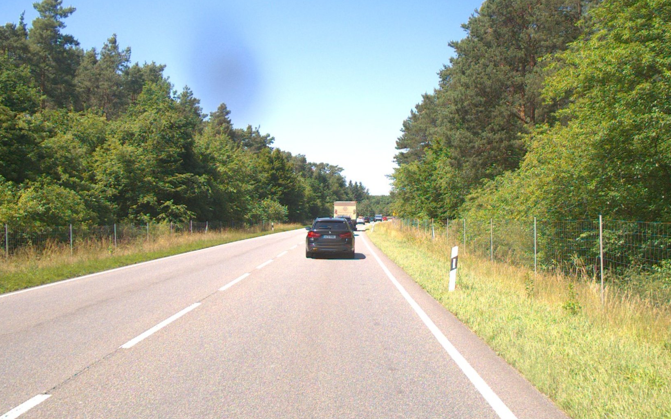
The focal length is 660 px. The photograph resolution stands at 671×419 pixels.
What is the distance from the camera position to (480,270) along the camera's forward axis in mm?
17904

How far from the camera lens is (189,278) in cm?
1638

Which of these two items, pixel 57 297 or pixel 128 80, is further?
pixel 128 80

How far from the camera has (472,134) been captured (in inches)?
1640

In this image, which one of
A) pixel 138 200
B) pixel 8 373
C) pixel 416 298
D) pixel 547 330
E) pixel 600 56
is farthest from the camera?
pixel 138 200

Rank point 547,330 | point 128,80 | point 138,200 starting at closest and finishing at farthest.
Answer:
point 547,330, point 138,200, point 128,80

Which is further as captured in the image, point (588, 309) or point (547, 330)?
point (588, 309)

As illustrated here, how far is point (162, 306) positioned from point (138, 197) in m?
40.2

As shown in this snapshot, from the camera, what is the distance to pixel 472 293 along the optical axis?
40.5 feet

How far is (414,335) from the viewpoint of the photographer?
342 inches

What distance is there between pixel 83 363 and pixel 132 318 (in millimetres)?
3006

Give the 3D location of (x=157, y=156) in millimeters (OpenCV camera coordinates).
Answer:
(-13821, -3898, 51413)

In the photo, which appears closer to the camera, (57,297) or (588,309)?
(588,309)

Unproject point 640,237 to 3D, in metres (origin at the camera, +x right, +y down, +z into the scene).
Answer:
(8.68, 0.76, 18.63)

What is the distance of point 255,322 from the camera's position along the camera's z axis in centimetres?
963

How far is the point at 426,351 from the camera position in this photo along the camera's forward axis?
25.0 ft

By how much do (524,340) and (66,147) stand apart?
1344 inches

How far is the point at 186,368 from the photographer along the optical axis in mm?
6711

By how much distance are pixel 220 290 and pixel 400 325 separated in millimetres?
5324

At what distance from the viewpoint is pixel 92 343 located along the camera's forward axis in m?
8.01

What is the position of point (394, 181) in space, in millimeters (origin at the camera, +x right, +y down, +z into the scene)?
(6254, -2863, 69690)

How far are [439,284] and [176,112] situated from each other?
4587cm

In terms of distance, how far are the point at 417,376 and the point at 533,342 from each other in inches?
73.3
